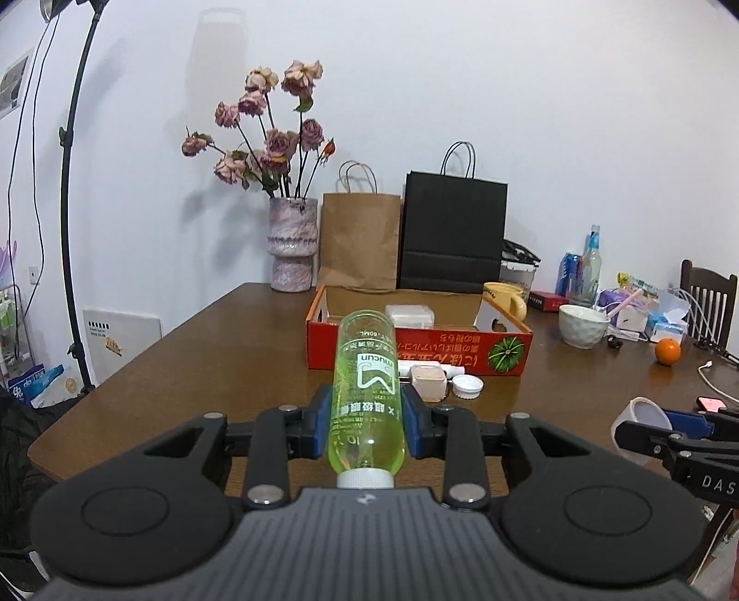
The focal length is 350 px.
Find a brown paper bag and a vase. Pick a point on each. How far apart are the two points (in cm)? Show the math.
Brown paper bag: pixel (360, 224), depth ≈ 86.5 cm
Vase: pixel (293, 220), depth ≈ 80.6 cm
Gap across the image ≈ 16.0 cm
Depth gap = 86.5 - 80.6 = 5.9 cm
Straight-line distance = √(gap across the image² + depth gap²) = √(16.0² + 5.9²) = 17.1 cm
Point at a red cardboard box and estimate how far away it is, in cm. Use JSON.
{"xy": [463, 339], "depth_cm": 46.4}
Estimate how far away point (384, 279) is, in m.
0.872
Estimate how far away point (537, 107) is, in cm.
79.5
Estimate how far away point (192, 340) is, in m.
0.530
